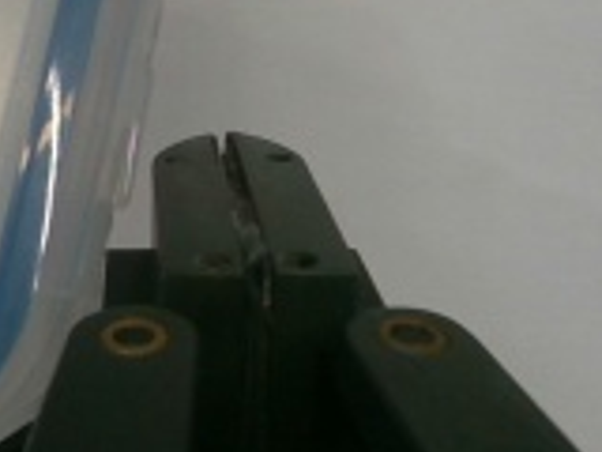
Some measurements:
Depth-wise, of the point at <442, 99> and the point at <317, 371>, the nearer is the point at <317, 371>.
The point at <581, 401> is farther from the camera than the point at <141, 291> by 9 centimeters.
The point at <20, 5> sits 15 centimeters from the camera.
The depth of the point at <381, 39> is 19 centimeters.
In the real scene, the point at <581, 401> and the point at <381, 39> are separated by 9 centimeters, point to point.
In this image, the depth of the point at <152, 355> is roughly 7 centimeters.
A straight line from the point at <152, 355> to the point at <141, 291> would be 2 centimeters long.
